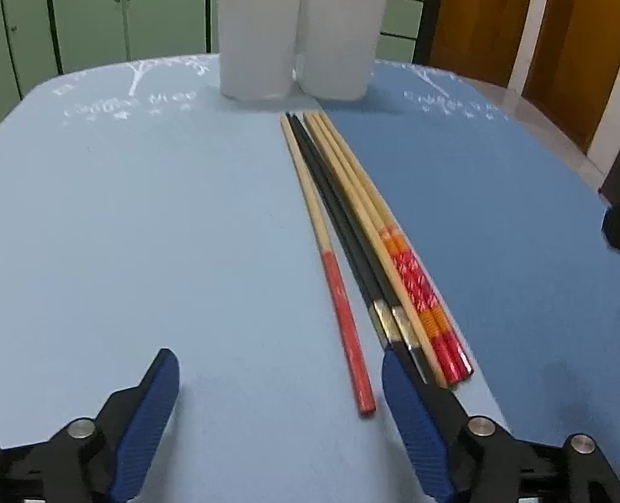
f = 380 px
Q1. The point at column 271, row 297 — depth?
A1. 6.3 inches, roughly.

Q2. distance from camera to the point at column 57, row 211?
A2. I'd estimate 7.3 inches.

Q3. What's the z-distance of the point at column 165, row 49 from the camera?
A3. Roughly 67.2 inches.

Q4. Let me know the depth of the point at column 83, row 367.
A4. The point at column 83, row 367 sits about 4.8 inches away.

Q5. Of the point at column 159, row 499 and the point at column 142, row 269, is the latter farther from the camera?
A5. yes

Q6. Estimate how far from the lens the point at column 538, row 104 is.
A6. The point at column 538, row 104 sits about 89.2 inches away.

